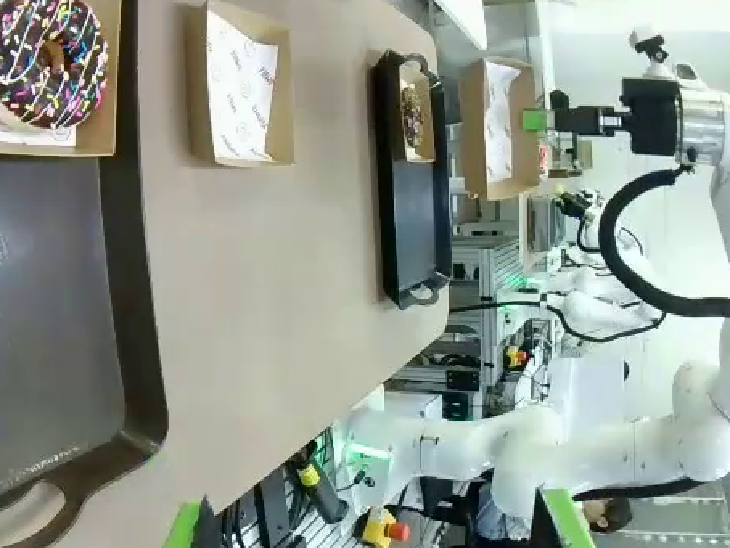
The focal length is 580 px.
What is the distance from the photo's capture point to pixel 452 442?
103.4 cm

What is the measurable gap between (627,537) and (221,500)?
4.730 metres

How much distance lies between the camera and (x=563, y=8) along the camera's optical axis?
3.937 meters

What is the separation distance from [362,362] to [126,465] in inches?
17.70

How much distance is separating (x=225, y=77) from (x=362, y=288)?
36.5 centimetres

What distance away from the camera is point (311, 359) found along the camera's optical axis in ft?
2.169

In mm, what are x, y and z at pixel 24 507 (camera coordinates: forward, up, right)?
(306, -145, -219)

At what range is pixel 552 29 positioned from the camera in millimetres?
3987

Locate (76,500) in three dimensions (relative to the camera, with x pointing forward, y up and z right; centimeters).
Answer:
(32.8, -14.5, -19.0)

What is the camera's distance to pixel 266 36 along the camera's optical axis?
0.548m

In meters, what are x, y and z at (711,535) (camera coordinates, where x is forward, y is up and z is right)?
(3.870, -2.114, 2.890)

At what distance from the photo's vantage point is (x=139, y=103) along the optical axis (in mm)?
380

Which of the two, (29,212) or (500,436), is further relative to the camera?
(500,436)

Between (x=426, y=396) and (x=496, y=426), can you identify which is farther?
(x=426, y=396)

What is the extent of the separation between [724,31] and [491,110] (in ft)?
13.882

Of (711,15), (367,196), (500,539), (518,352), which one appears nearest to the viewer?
(367,196)

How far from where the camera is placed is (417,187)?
38.35 inches

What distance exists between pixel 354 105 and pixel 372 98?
67 mm

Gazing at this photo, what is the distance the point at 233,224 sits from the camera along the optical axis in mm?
529

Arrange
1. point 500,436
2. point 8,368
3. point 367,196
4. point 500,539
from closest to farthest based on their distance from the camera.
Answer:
point 8,368 < point 367,196 < point 500,436 < point 500,539

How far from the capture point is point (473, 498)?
321.0 cm

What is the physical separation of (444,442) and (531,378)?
6.422ft

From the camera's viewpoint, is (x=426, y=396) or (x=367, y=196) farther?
(x=426, y=396)
